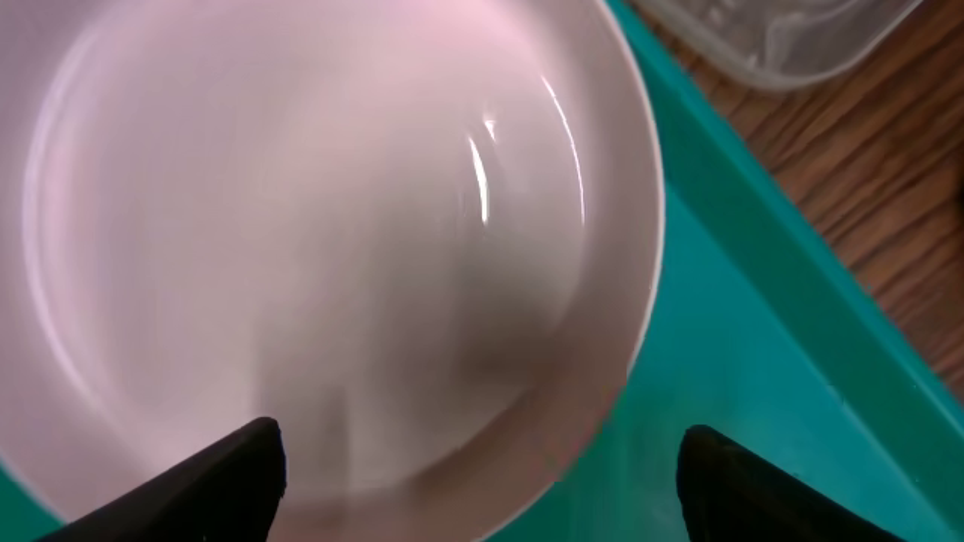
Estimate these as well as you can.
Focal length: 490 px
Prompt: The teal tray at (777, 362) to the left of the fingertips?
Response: No

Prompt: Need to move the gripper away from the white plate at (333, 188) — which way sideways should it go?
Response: Right

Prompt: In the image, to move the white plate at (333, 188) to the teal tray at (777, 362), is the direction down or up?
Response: Down

